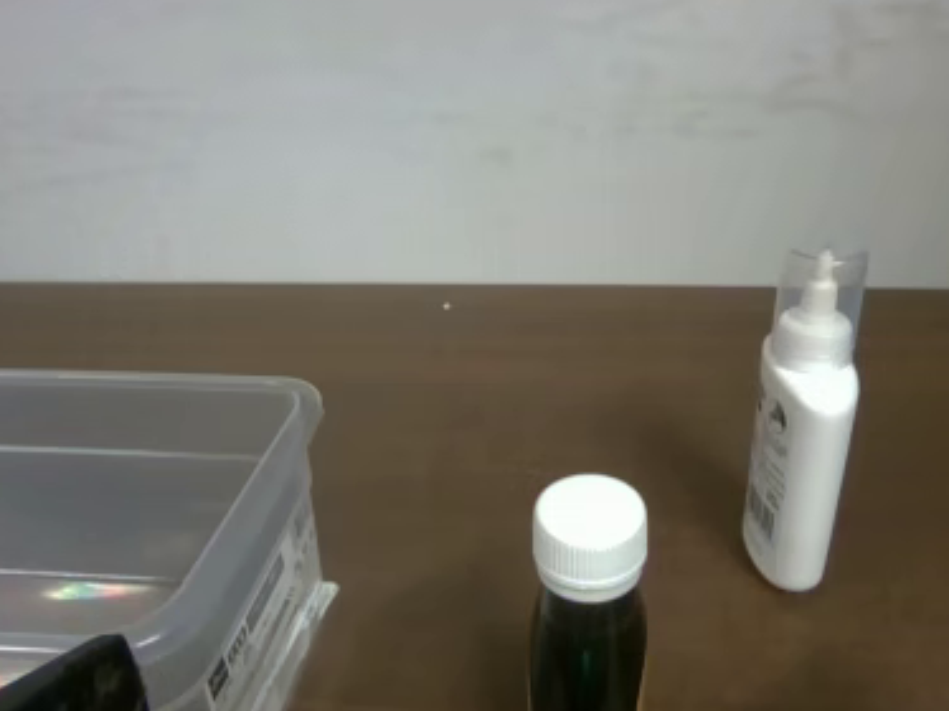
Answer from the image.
The scene depth at the white spray bottle at (808, 369) is 298mm.
The physical width of the white cap at (587, 509) comes out to 28mm.
From the lens, the white cap at (587, 509) is about 214mm away.
